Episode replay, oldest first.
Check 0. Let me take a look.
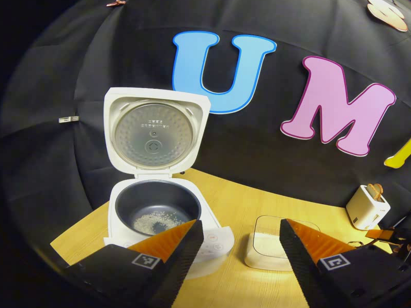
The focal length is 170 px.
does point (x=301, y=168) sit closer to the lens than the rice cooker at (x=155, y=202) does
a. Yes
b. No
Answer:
b. No
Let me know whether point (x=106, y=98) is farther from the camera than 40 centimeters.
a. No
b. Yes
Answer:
a. No
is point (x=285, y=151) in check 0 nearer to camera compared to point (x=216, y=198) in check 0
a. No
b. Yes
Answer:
b. Yes
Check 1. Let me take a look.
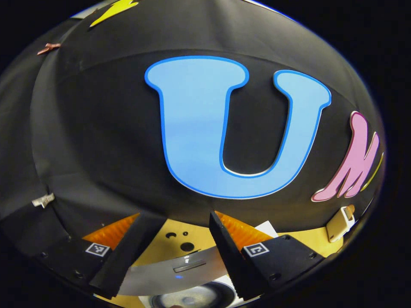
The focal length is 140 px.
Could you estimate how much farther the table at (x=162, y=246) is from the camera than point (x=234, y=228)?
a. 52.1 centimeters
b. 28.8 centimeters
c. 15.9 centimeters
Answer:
b. 28.8 centimeters
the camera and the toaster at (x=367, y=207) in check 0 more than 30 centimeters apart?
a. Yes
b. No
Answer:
a. Yes
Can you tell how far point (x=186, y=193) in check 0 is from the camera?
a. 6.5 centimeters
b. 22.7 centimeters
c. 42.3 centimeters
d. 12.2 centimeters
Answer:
c. 42.3 centimeters
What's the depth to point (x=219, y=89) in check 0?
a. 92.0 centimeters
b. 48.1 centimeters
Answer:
b. 48.1 centimeters
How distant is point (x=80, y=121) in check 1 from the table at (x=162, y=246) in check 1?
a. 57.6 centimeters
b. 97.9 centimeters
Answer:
a. 57.6 centimeters
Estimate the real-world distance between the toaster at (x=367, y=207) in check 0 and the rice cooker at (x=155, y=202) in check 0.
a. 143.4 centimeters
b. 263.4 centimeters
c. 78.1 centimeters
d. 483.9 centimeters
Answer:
c. 78.1 centimeters
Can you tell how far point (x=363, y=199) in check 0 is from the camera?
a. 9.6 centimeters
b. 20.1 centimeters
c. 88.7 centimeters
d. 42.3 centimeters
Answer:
d. 42.3 centimeters
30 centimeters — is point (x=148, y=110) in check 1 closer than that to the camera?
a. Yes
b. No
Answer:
a. Yes
